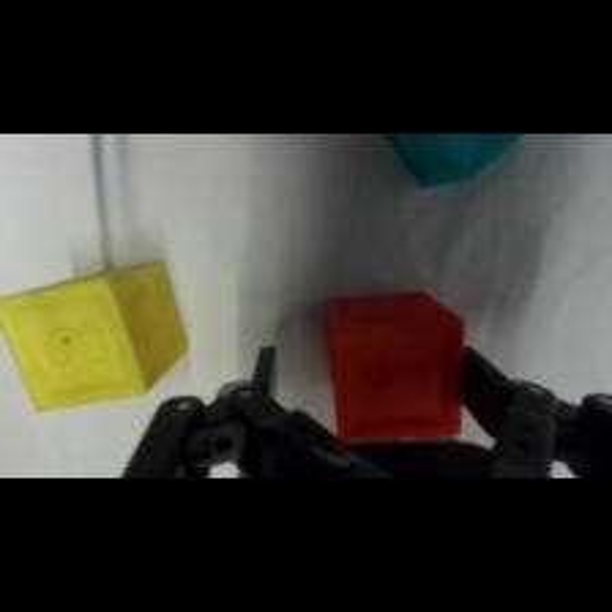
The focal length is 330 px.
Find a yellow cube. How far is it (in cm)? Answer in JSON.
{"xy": [110, 337], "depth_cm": 14.7}
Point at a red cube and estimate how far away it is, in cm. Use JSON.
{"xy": [397, 359], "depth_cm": 14.3}
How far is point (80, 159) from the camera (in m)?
0.18
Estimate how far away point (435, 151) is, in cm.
13.2
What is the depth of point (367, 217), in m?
0.18
